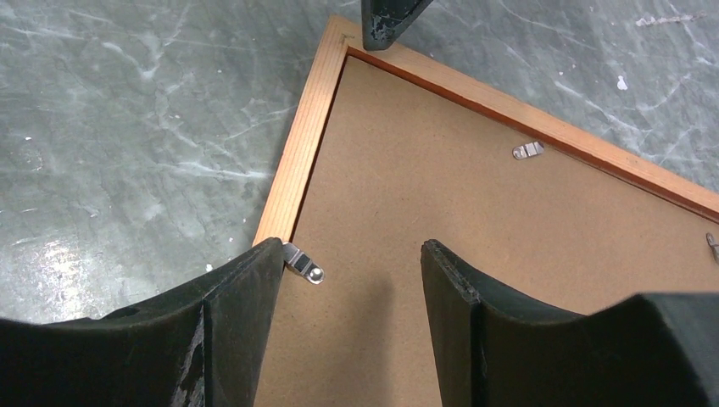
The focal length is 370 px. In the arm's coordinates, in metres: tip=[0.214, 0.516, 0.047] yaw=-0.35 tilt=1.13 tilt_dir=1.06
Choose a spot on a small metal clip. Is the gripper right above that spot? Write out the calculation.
Small metal clip: pixel (302, 262)
Spot straight below the gripper: (339, 252)
Gap right in the image ≈ -0.017 m
Gap up in the image ≈ -0.005 m
Image right, in the arm's axes = (cos(yaw), sin(yaw)) = (cos(-0.35), sin(-0.35)) = (0.939, -0.343)
Image up, in the arm's axes = (-sin(yaw), cos(yaw)) = (0.343, 0.939)
Move = gap right × image right + gap up × image up = -0.017 × (0.939, -0.343) + (-0.005) × (0.343, 0.939) = (-0.018, 0.001) m
New position = tip + move = (0.214, 0.516) + (-0.018, 0.001) = (0.196, 0.517) m
Length of the move = √((-0.018)² + 0.001²) = 0.018 m
Lined up (within 0.02 m)? 0.018 < 0.02, so yes
